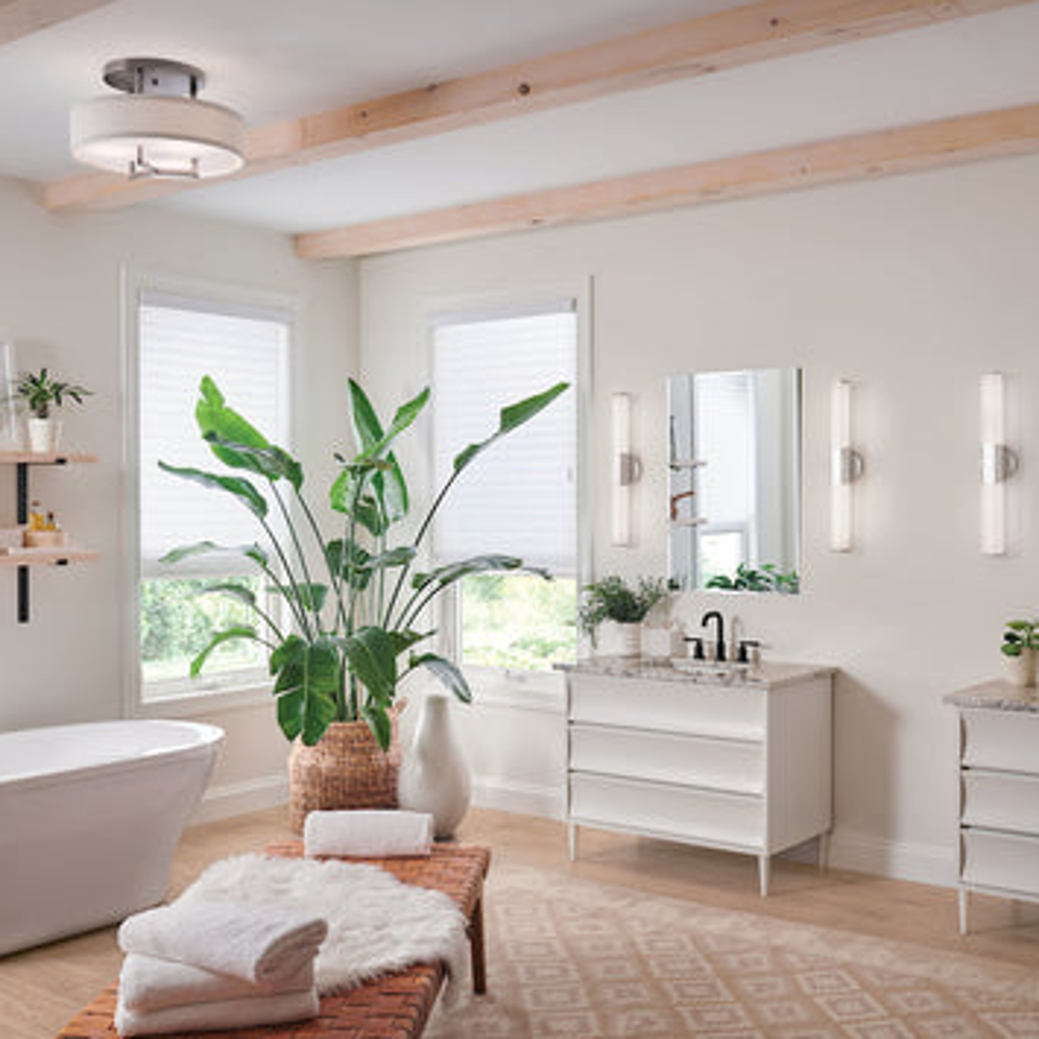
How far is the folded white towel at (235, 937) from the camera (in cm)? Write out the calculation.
Edges: (119, 929), (319, 951)
Real size ≈ 37.7 cm
Apparent size = √((319 − 119)² + (951 − 929)²) = 201 px
Focal length ≈ 1290 px
Depth = focal length × real size / apparent size = 1290 × 37.7 / 201 = 242.0 cm
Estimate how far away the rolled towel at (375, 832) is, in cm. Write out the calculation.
Edges: (302, 834), (433, 834)
Real size ≈ 35.7 cm
Apparent size = 433 − 302 = 131 px
Depth = focal length × real size / apparent size = 1290 × 35.7 / 131 = 351.5 cm
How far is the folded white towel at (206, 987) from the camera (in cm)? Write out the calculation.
Edges: (119, 978), (312, 988)
Real size ≈ 35.7 cm
Apparent size = √((312 − 119)² + (988 − 978)²) = 193 px
Depth = focal length × real size / apparent size = 1290 × 35.7 / 193 = 238.6 cm
